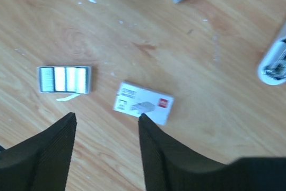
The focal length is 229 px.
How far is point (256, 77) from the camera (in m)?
0.223
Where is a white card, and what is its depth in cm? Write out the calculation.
Location: (143, 103)
Opposite edges: (116, 94), (169, 112)
Span in pixels = √((169 − 116)² + (112 − 94)²) = 56 px
Actual span ≈ 5.6 cm
Depth = focal length × actual span ÷ span in pixels = 229 × 5.6 ÷ 56 = 22.9 cm
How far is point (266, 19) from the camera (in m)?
0.213
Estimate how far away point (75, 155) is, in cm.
27.4
